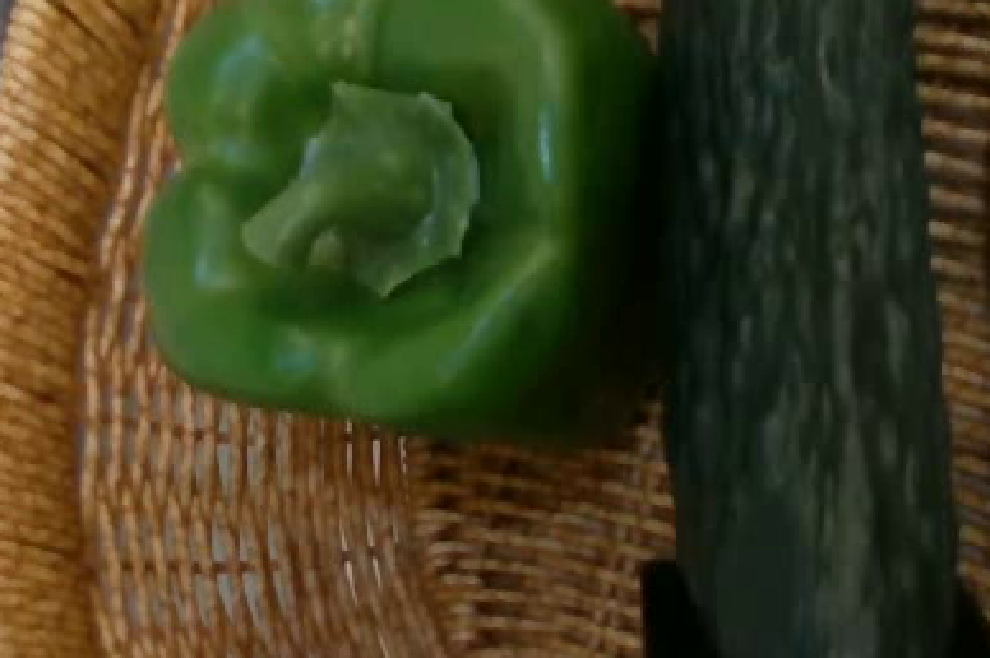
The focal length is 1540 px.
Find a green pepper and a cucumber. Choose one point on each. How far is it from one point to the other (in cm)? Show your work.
Green pepper: at (396, 228), depth ≈ 20.3 cm
Cucumber: at (805, 396), depth ≈ 14.7 cm
Offset in the image plane ≈ 4.8 cm
Depth offset = 20.3 - 14.7 = 5.6 cm
Total distance = sqrt(offset in the image plane^2 + depth offset^2) = sqrt(4.8^2 + 5.6^2) = 7.4 cm
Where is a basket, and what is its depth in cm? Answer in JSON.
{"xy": [210, 592], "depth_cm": 26.5}
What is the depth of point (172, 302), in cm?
20.7
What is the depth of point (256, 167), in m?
0.207
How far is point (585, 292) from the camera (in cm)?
20.0
